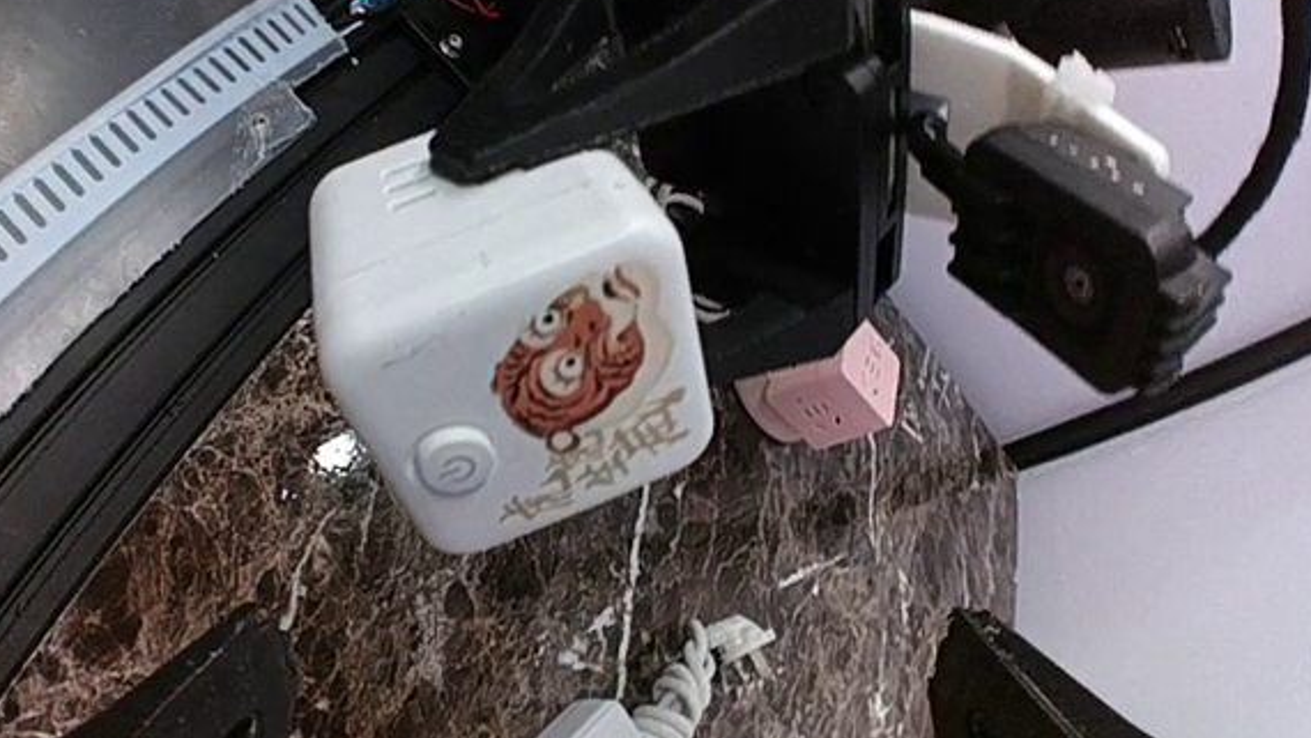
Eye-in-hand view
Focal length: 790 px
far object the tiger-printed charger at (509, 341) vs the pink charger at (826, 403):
the pink charger
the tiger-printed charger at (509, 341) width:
54 mm
